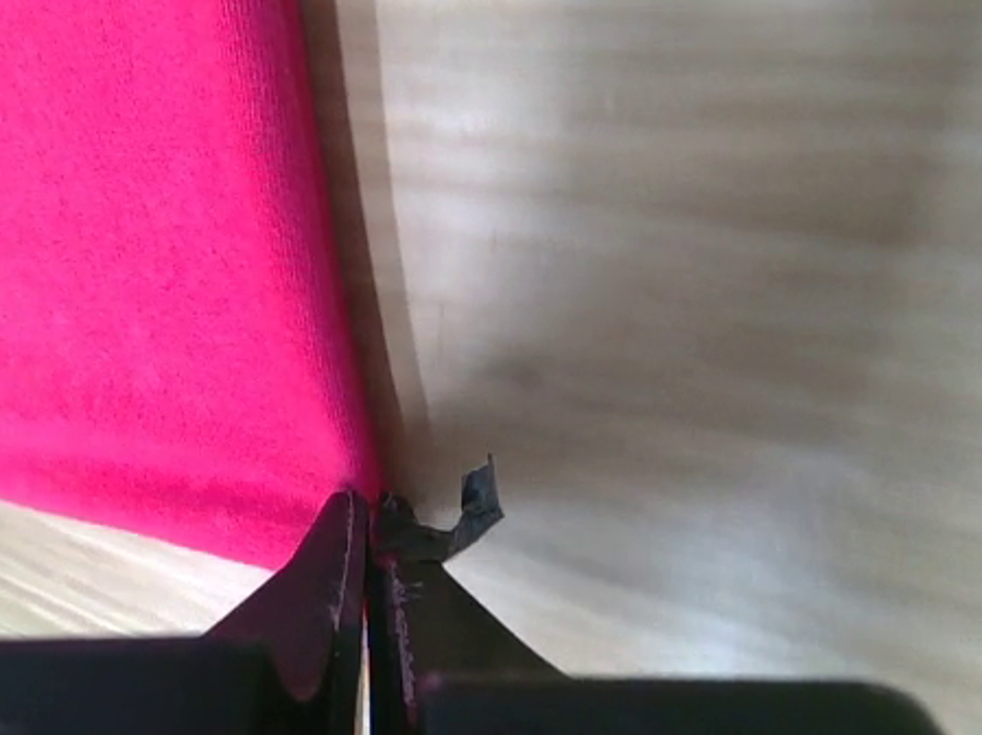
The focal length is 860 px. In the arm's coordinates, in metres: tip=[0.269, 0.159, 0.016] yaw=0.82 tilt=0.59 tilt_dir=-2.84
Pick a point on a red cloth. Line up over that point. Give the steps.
Red cloth: at (5, 224)
Where the gripper would land: (379, 503)
Offset right in the image ≈ -0.079 m
Offset up in the image ≈ 0.037 m
Image right, in the arm's axes = (cos(yaw), sin(yaw)) = (cos(0.82), sin(0.82)) = (0.682, 0.731)
Image up, in the arm's axes = (-sin(yaw), cos(yaw)) = (-0.731, 0.682)
Move = offset right × image right + offset up × image up = -0.079 × (0.682, 0.731) + 0.037 × (-0.731, 0.682) = (-0.081, -0.033) m
Goal = tip + move = (0.269, 0.159) + (-0.081, -0.033) = (0.188, 0.126) m
Length of the move = √((-0.081)² + (-0.033)²) = 0.087 m
Lined up before moving (within 0.02 m)? 0.087 ≥ 0.02, so no
